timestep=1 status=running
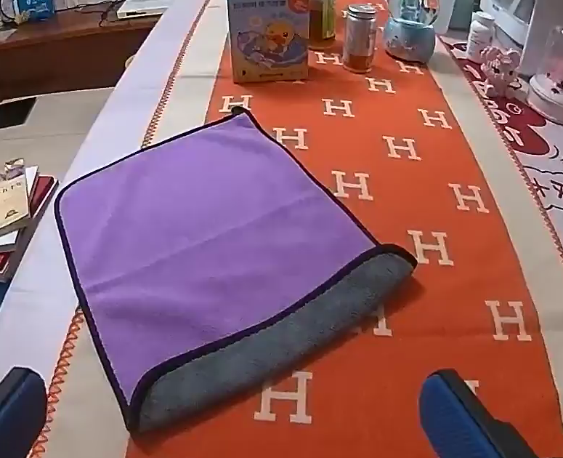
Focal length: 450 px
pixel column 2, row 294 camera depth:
72.3 cm
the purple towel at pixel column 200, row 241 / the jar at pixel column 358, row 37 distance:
45.8 cm
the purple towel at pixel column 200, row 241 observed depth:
45.2 cm
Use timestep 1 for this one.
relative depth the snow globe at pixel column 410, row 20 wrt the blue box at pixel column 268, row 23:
11.3 cm
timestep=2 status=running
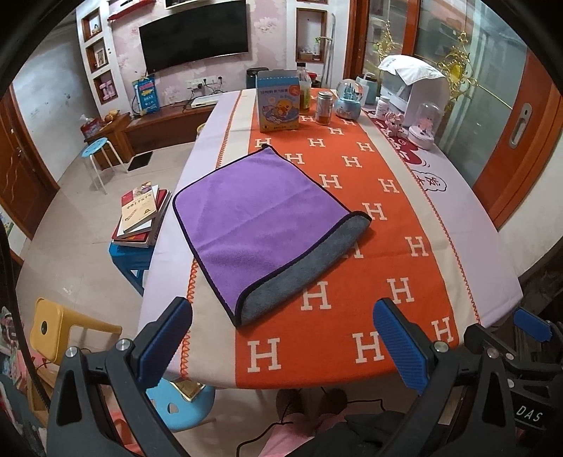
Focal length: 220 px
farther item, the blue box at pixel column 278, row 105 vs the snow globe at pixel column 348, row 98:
the snow globe
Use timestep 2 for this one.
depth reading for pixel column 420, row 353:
6.1 cm
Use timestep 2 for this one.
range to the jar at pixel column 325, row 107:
59.2 cm
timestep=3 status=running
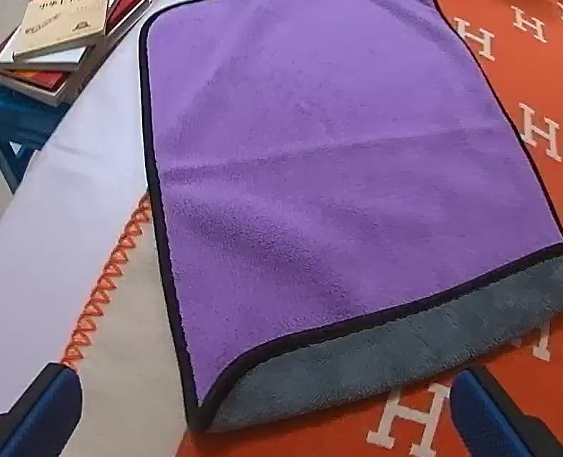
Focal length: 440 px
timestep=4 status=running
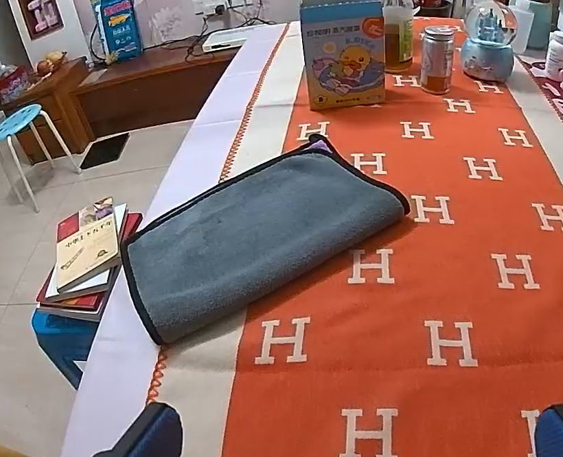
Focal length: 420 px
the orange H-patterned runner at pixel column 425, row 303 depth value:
37.6 cm
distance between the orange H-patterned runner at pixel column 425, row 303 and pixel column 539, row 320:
11.5 cm
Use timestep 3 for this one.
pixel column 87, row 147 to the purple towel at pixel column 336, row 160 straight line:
17.3 cm
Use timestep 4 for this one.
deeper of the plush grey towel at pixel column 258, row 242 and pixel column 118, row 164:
pixel column 118, row 164
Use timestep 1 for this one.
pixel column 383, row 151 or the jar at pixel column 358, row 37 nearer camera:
pixel column 383, row 151
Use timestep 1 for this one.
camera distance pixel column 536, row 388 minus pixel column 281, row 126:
-26.1 cm
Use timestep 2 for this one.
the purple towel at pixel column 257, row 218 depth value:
40.2 cm
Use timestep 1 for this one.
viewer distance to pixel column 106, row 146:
57.5 cm
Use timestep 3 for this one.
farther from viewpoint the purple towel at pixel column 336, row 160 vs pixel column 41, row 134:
pixel column 41, row 134
